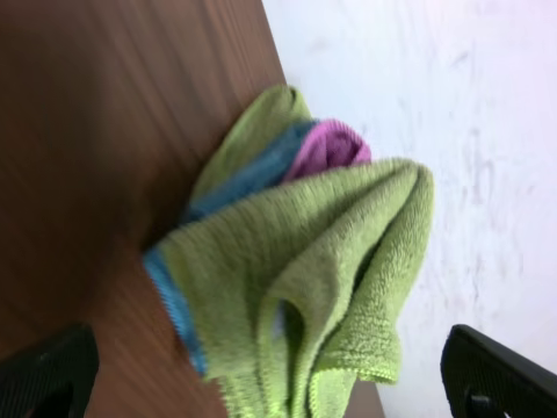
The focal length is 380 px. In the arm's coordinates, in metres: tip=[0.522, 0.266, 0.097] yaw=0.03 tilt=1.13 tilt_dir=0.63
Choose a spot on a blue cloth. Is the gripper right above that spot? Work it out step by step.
Blue cloth: pixel (259, 175)
Spot straight below the gripper: (25, 302)
Gap right in the picture ≈ 0.082 m
Gap up in the picture ≈ 0.060 m
Picture right, in the arm's axes = (cos(yaw), sin(yaw)) = (cos(0.03), sin(0.03)) = (1.000, 0.030)
Picture up, in the arm's axes = (-sin(yaw), cos(yaw)) = (-0.030, 1.000)
Move = gap right × picture right + gap up × picture up = 0.082 × (1.000, 0.030) + 0.060 × (-0.030, 1.000) = (0.080, 0.062) m
Goal = tip + move = (0.522, 0.266) + (0.080, 0.062) = (0.602, 0.328) m
Length of the move = √(0.080² + 0.062²) = 0.101 m
Lined up (within 0.02 m)? 0.101 ≥ 0.02, so no
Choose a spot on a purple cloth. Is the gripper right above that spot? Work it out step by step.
Purple cloth: pixel (334, 149)
Spot straight below the gripper: (25, 302)
Gap right in the picture ≈ 0.122 m
Gap up in the picture ≈ 0.079 m
Picture right, in the arm's axes = (cos(yaw), sin(yaw)) = (cos(0.03), sin(0.03)) = (1.000, 0.030)
Picture up, in the arm's axes = (-sin(yaw), cos(yaw)) = (-0.030, 1.000)
Move = gap right × picture right + gap up × picture up = 0.122 × (1.000, 0.030) + 0.079 × (-0.030, 1.000) = (0.120, 0.083) m
Goal = tip + move = (0.522, 0.266) + (0.120, 0.083) = (0.642, 0.349) m
Length of the move = √(0.120² + 0.083²) = 0.146 m
Lined up (within 0.02 m)? 0.146 ≥ 0.02, so no
